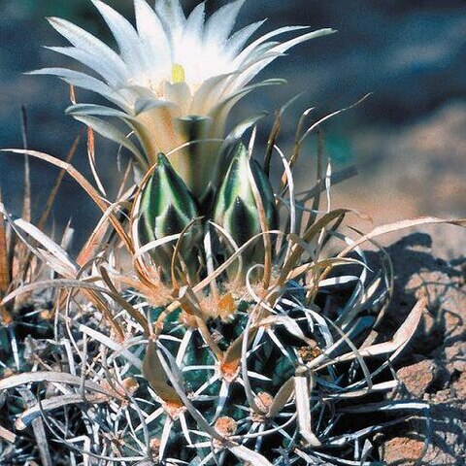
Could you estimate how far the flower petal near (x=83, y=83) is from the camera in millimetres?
The camera is 257 millimeters from the flower petal near (x=83, y=83).
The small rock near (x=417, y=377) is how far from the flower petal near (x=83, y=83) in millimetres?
I'd say 86 millimeters.
